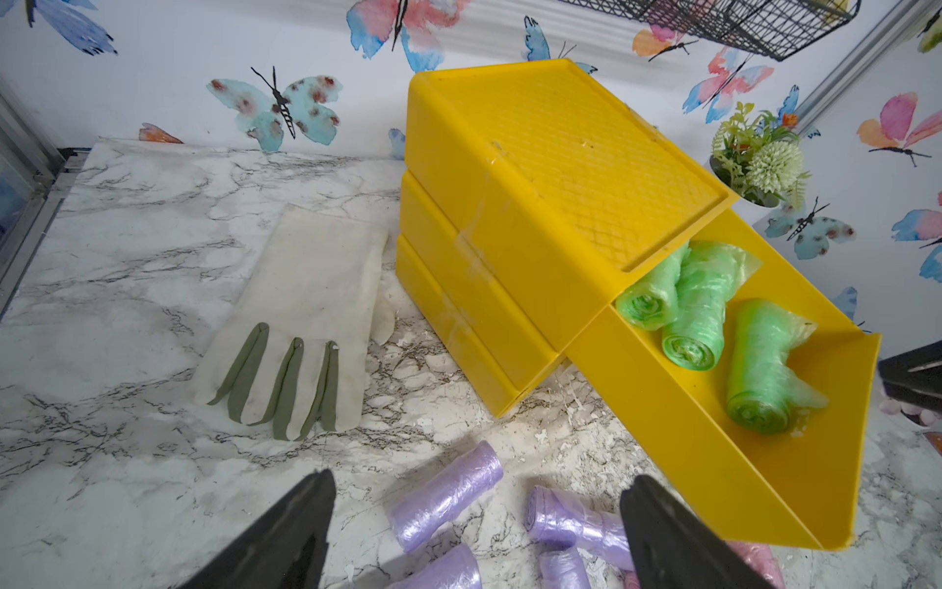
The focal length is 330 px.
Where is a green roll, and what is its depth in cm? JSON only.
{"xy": [767, 391], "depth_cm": 21.1}
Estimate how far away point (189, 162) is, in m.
0.430
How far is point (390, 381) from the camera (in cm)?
34.5
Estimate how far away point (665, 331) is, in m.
0.241
